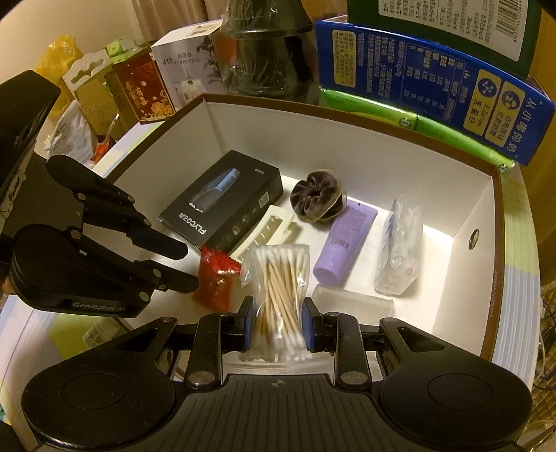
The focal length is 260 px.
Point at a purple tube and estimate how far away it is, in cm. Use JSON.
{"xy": [345, 241], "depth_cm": 25.4}
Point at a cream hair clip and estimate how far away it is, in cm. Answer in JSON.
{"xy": [271, 226], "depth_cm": 27.8}
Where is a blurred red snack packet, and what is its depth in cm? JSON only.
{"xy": [217, 278], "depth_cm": 22.4}
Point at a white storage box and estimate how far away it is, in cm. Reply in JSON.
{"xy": [347, 138], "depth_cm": 23.9}
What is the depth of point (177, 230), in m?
0.262
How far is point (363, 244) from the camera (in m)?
0.273
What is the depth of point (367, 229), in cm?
27.7
